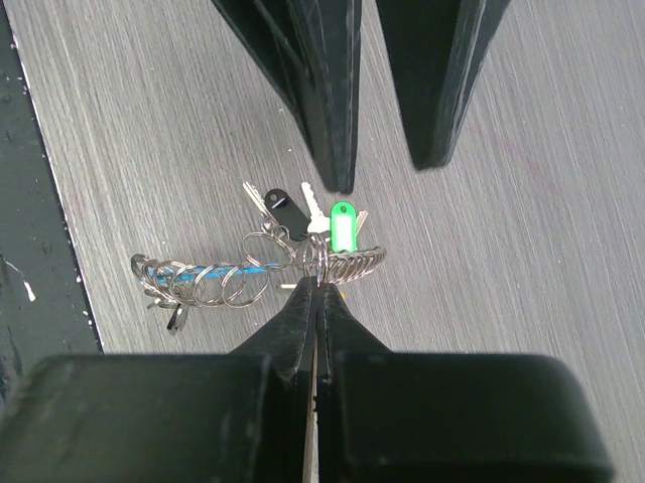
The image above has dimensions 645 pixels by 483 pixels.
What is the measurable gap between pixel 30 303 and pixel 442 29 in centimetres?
29.5

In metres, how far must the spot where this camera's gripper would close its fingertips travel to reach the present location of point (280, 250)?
0.17

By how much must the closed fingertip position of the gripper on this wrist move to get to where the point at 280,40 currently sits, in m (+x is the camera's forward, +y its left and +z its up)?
(-0.044, 0.009, 0.072)

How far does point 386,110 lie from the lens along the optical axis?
361 millimetres

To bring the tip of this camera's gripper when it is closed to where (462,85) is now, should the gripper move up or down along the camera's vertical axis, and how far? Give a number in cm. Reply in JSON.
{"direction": "up", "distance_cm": 6.1}

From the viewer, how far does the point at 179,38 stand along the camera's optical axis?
30.5cm

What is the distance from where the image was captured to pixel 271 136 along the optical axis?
0.32 metres

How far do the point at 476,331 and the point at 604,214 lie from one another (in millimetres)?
219

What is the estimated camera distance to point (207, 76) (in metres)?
0.31

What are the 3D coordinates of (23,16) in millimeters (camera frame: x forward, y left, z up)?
(272, 209, 156)

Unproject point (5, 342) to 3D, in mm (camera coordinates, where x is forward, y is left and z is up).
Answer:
(256, 209, -67)

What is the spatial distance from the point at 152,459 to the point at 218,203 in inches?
11.39

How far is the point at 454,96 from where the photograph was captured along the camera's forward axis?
110 mm

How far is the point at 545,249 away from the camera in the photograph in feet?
1.35

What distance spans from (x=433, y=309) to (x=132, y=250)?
25.8 cm

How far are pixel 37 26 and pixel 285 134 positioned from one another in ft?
0.62

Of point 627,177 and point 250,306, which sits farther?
point 627,177

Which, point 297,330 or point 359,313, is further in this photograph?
point 359,313

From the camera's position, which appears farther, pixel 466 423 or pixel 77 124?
pixel 77 124

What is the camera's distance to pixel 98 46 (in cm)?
28.6

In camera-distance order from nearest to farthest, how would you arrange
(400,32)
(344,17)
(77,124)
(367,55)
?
(344,17), (400,32), (77,124), (367,55)

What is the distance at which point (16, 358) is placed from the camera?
0.26 meters

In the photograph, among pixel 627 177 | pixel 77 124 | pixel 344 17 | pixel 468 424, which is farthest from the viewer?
pixel 627 177

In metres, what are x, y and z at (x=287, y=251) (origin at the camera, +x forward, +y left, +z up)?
(0.317, 0.029, -0.008)

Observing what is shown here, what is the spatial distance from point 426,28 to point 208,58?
0.829 ft

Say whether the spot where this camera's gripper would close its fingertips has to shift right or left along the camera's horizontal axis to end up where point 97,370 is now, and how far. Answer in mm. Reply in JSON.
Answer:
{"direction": "left", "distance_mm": 17}

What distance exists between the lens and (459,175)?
38.2 cm
